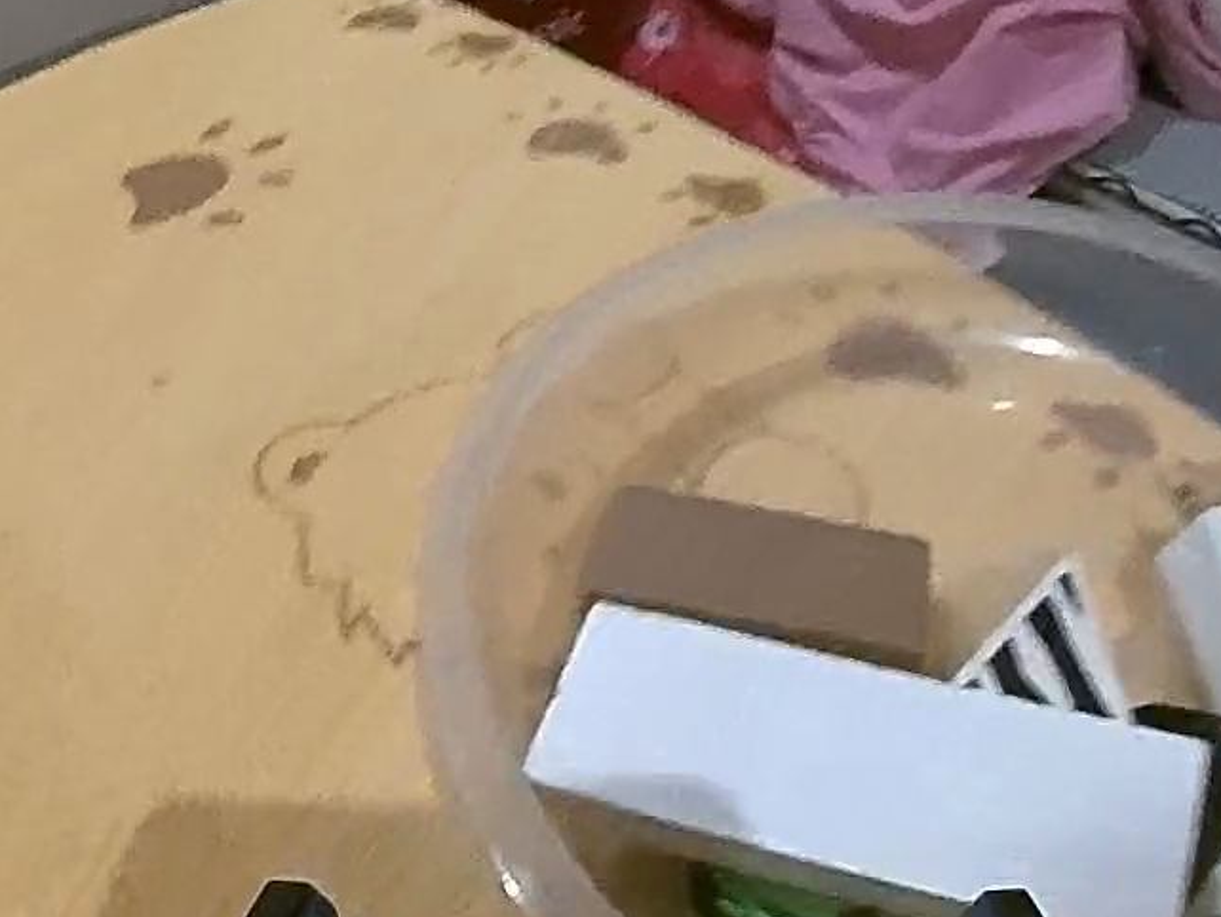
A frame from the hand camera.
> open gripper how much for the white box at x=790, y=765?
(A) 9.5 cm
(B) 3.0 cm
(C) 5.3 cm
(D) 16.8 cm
B
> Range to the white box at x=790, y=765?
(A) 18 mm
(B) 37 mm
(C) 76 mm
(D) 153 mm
D
